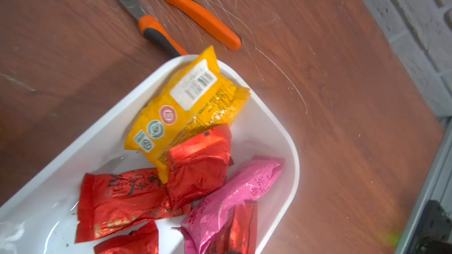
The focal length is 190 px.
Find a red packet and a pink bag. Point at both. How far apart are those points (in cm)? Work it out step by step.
Red packet: at (199, 159), depth ≈ 15.6 cm
Pink bag: at (255, 177), depth ≈ 18.0 cm
Gap across the image ≈ 5.2 cm
Depth gap = 18.0 − 15.6 = 2.4 cm
Straight-line distance = √(gap across the image² + depth gap²) = √(5.2² + 2.4²) = 5.7 cm
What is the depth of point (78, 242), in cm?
15.6
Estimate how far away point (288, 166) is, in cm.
19.4
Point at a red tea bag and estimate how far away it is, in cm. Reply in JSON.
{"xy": [124, 200], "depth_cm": 17.3}
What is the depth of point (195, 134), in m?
0.162
